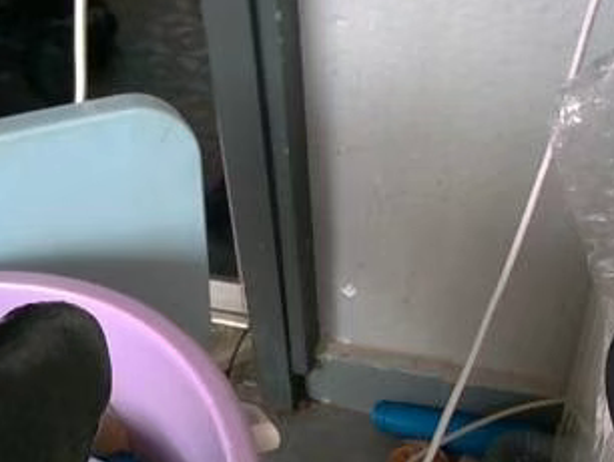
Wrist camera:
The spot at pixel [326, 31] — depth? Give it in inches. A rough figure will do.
Around 33 in

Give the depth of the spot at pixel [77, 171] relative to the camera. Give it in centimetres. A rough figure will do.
Around 48 cm

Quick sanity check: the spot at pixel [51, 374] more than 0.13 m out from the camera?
No

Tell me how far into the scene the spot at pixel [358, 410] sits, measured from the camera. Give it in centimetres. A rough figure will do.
Around 109 cm

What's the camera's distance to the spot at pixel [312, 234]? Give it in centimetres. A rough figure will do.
Around 98 cm

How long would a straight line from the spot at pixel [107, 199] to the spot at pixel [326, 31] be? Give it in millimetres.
Around 411 mm

